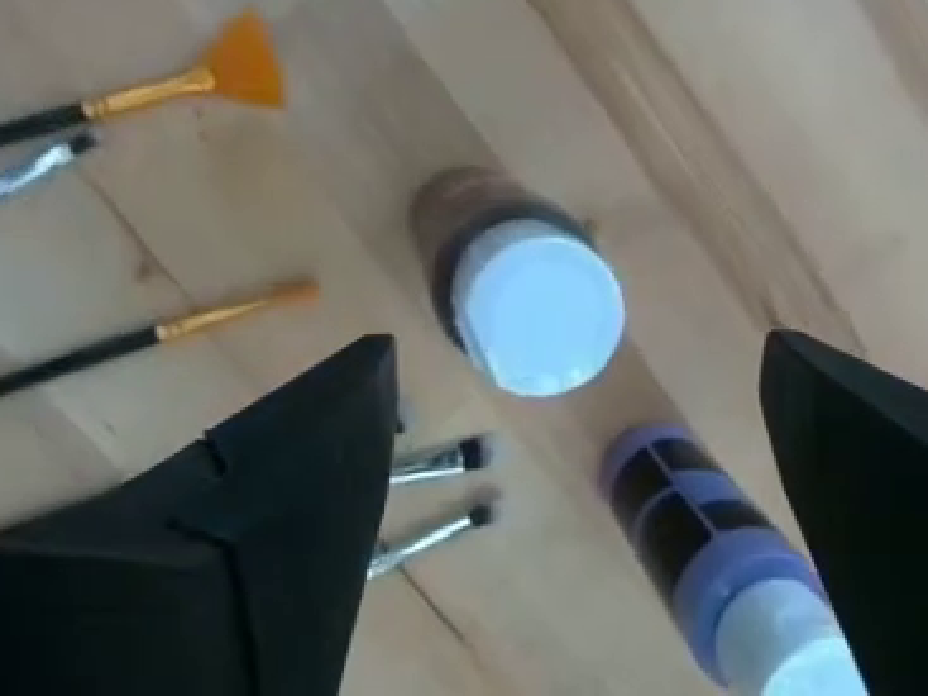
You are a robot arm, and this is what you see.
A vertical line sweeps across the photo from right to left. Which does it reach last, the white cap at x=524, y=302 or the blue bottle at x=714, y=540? The white cap
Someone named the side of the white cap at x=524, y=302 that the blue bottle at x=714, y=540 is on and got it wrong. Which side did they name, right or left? Left
